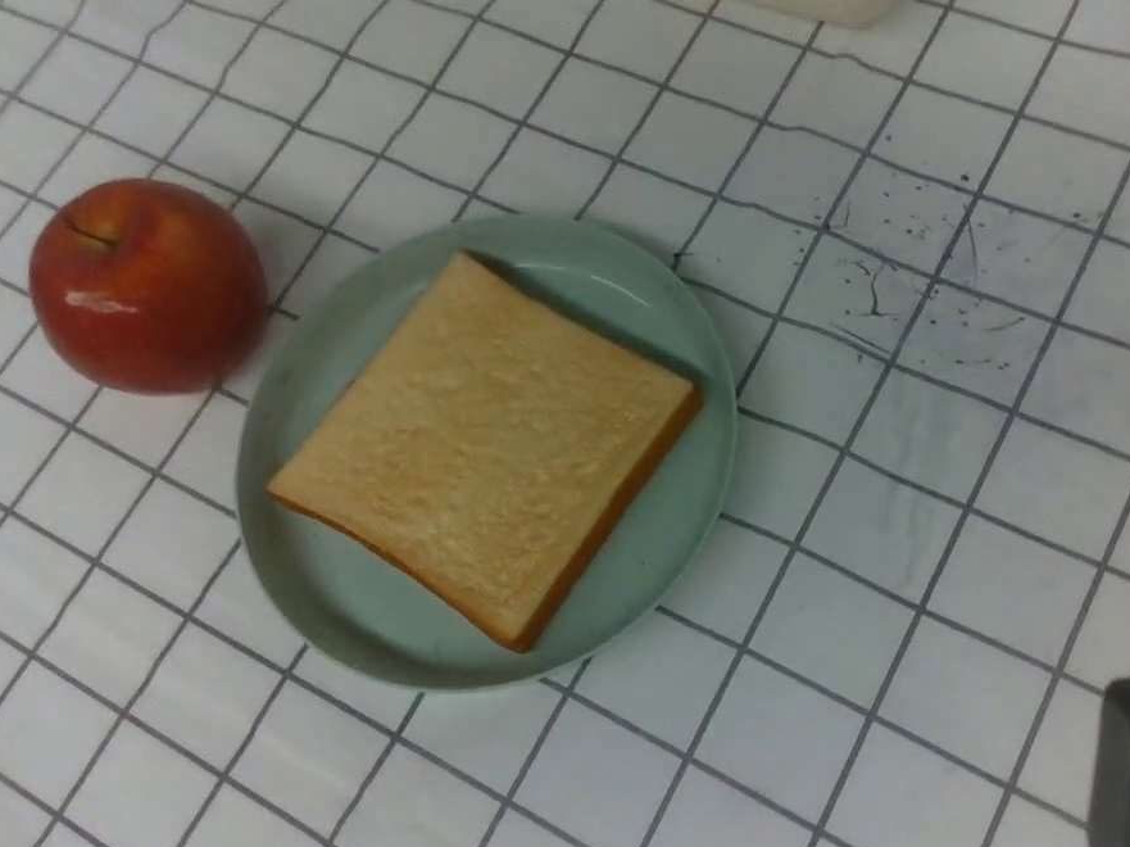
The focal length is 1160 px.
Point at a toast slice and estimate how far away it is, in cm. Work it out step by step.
Position in the image: (480, 457)
Opposite edges: (399, 567), (571, 321)
Span in the image = √((571 - 399)² + (567 - 321)²) = 300 px
Physical span ≈ 10.7 cm
Depth = focal length × physical span / span in the image = 1160 × 10.7 / 300 = 41.4 cm
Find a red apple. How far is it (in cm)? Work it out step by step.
Position in the image: (149, 280)
Opposite edges: (148, 180), (148, 393)
Span in the image = 393 - 180 = 213 px
Physical span ≈ 7.8 cm
Depth = focal length × physical span / span in the image = 1160 × 7.8 / 213 = 42.5 cm
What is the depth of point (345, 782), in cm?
40.3
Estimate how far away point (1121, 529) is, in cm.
39.5
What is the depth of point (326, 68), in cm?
53.3
